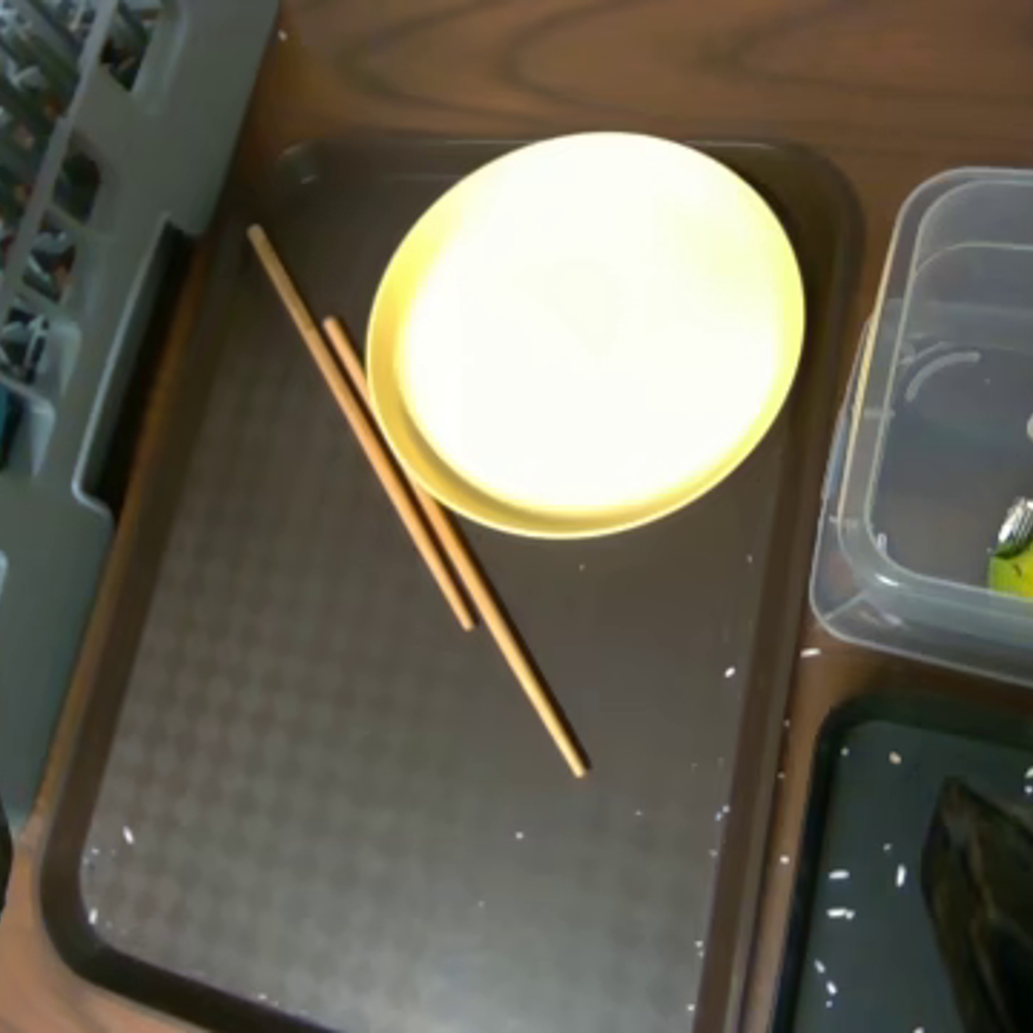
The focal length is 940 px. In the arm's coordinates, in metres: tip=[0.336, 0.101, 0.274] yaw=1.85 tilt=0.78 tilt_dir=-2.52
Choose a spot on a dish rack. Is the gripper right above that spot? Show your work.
Dish rack: pixel (101, 84)
Where the gripper would land: (685, 813)
Gap right in the picture ~ -0.228 m
Gap up in the picture ~ 0.308 m
Picture right, in the arm's axes = (cos(yaw), sin(yaw)) = (cos(1.85), sin(1.85)) = (-0.276, 0.961)
Picture up, in the arm's axes = (-sin(yaw), cos(yaw)) = (-0.961, -0.276)
Move = gap right * picture right + gap up * picture up = -0.228 * (-0.276, 0.961) + 0.308 * (-0.961, -0.276) = (-0.233, -0.304) m
Goal = tip + move = (0.336, 0.101) + (-0.233, -0.304) = (0.103, -0.203) m
Distance to move = sqrt((-0.233)**2 + (-0.304)**2) = 0.383 m
Lined up (within 0.02 m)? 0.383 >= 0.02, so no
